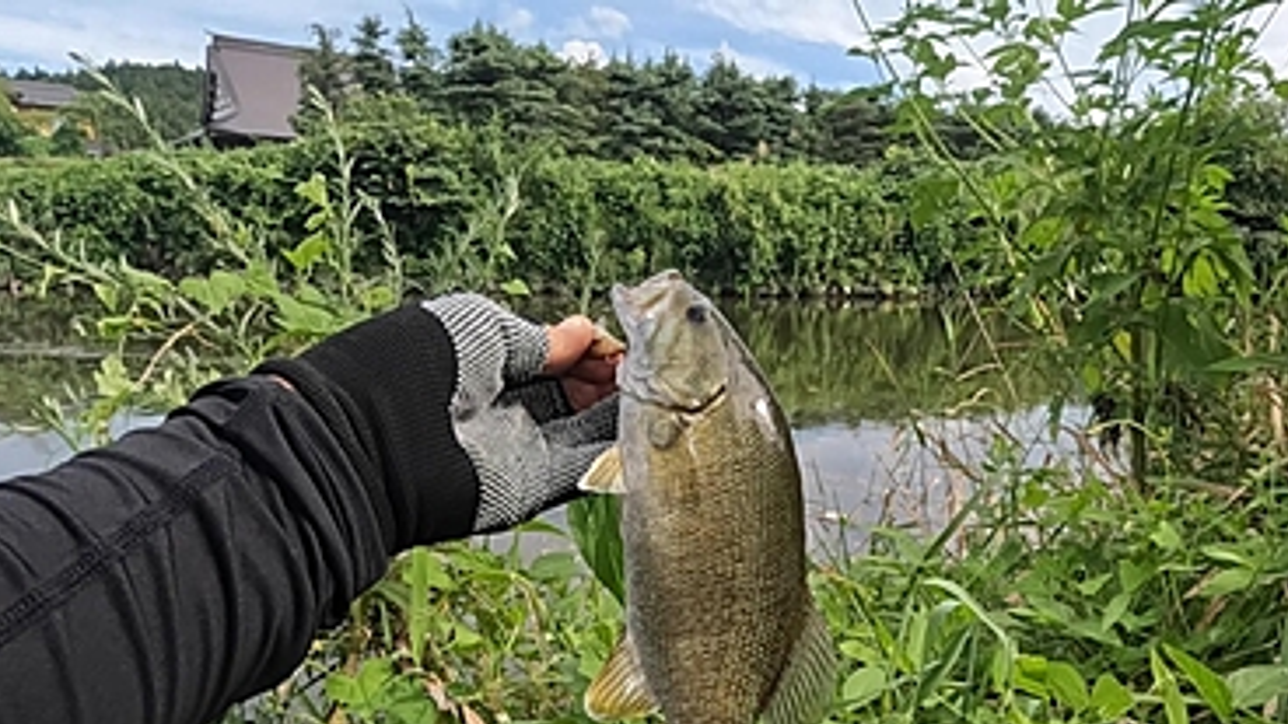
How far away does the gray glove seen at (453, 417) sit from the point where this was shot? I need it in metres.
Roughly 0.85 metres.

